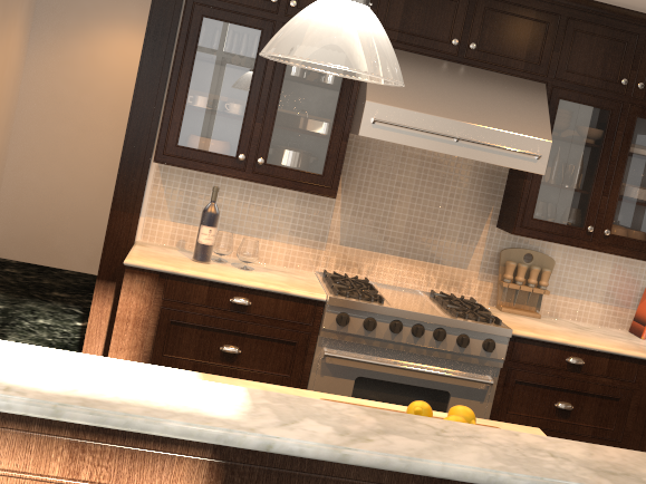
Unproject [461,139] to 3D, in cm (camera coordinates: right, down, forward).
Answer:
(65, -48, 459)

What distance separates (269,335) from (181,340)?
40 centimetres

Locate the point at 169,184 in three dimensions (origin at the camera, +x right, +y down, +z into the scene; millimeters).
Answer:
(-786, -297, 5103)

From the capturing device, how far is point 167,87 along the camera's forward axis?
474 centimetres

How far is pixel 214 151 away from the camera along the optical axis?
4.81 meters

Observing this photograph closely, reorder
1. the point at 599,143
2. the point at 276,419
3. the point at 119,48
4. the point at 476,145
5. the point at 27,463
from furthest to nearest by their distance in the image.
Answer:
the point at 119,48, the point at 599,143, the point at 476,145, the point at 276,419, the point at 27,463

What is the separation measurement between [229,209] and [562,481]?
338 centimetres

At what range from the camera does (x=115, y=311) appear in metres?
5.16

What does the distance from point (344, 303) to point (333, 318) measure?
0.30 ft

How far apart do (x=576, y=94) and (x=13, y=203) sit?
529cm

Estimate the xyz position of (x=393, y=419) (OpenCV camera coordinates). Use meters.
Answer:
(0.15, 0.39, 2.17)

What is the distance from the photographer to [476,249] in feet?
17.5

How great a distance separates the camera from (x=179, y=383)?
6.98ft

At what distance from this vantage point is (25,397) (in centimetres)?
185

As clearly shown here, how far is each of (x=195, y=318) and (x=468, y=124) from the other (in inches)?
61.4

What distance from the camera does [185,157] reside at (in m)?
4.80

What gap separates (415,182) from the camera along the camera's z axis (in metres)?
5.23

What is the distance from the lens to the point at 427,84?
4.72 m

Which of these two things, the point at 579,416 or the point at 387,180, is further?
the point at 387,180

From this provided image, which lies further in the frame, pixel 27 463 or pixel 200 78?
pixel 200 78

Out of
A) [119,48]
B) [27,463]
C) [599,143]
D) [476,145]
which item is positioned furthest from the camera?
[119,48]

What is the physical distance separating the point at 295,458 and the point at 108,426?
355mm

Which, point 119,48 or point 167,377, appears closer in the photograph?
point 167,377
